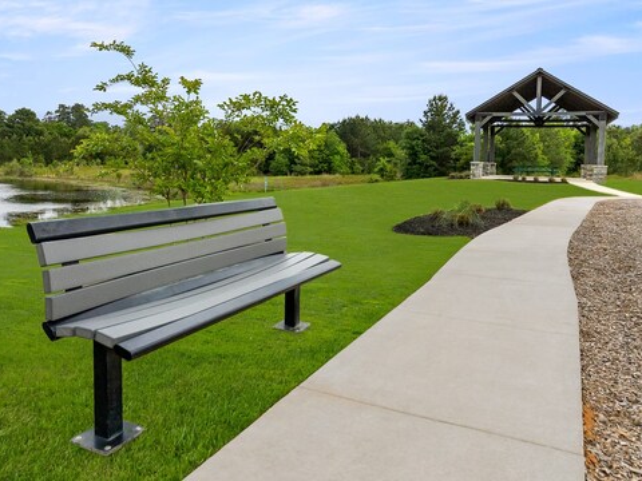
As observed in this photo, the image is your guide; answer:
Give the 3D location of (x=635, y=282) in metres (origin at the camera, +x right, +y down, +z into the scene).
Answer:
(3.63, 0.49, 6.16)

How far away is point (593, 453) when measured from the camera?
259cm

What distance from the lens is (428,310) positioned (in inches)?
186

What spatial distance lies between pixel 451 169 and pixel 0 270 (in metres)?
42.6

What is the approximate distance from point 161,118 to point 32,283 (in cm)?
257

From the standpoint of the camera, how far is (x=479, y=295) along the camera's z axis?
17.4 feet

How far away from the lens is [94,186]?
3996 cm

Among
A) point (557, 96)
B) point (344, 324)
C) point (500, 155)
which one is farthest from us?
point (500, 155)

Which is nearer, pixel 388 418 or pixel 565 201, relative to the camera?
pixel 388 418

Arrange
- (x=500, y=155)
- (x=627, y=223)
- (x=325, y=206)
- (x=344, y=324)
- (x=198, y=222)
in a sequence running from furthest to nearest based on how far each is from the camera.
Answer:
(x=500, y=155)
(x=325, y=206)
(x=627, y=223)
(x=344, y=324)
(x=198, y=222)

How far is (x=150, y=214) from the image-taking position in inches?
117

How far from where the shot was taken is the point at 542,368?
346 cm

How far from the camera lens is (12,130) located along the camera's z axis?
238 ft

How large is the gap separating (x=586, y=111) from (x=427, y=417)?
99.2ft

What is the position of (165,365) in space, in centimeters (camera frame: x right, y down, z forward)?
(-108, 86, 346)

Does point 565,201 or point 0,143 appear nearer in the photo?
point 565,201

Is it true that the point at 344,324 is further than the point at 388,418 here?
Yes

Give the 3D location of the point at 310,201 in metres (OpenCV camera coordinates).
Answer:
(-0.36, -1.33, 17.24)

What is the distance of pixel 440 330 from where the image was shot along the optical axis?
13.7ft

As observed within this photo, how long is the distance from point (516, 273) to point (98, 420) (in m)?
5.30

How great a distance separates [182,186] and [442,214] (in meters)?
7.33

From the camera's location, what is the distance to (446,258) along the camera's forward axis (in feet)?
26.0

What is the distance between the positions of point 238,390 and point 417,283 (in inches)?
138
